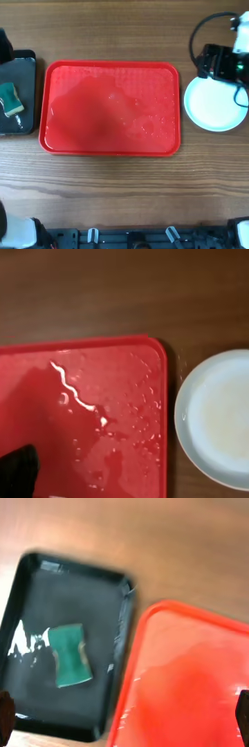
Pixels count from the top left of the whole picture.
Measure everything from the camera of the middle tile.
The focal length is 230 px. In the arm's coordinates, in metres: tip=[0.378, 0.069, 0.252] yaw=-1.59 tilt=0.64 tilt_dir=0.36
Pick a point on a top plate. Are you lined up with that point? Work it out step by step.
Top plate: pixel (248, 415)
Going straight down, the gripper lands at: (191, 422)
Offset right in the picture ≈ 0.082 m
Offset up in the picture ≈ 0.012 m
Picture right, in the arm's axes = (cos(yaw), sin(yaw)) = (cos(-1.59), sin(-1.59)) = (-0.019, -1.000)
Picture up, in the arm's axes = (-sin(yaw), cos(yaw)) = (1.000, -0.019)
Move = offset right × picture right + offset up × picture up = 0.082 × (-0.019, -1.000) + 0.012 × (1.000, -0.019) = (0.010, -0.082) m
New position = tip + move = (0.378, 0.069) + (0.010, -0.082) = (0.388, -0.013) m
Length of the move = √(0.010² + (-0.082)²) = 0.083 m
Lined up (within 0.02 m)? 0.083 ≥ 0.02, so no
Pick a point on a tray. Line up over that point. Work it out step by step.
Tray: pixel (71, 415)
Going straight down, the gripper lands at: (191, 422)
Offset right in the picture ≈ -0.213 m
Offset up in the picture ≈ 0.008 m
Picture right, in the arm's axes = (cos(yaw), sin(yaw)) = (cos(-1.59), sin(-1.59)) = (-0.019, -1.000)
Picture up, in the arm's axes = (-sin(yaw), cos(yaw)) = (1.000, -0.019)
Move = offset right × picture right + offset up × picture up = -0.213 × (-0.019, -1.000) + 0.008 × (1.000, -0.019) = (0.012, 0.213) m
New position = tip + move = (0.378, 0.069) + (0.012, 0.213) = (0.390, 0.282) m
Length of the move = √(0.012² + 0.213²) = 0.213 m
Lined up before the move (within 0.02 m)? 0.213 ≥ 0.02, so no
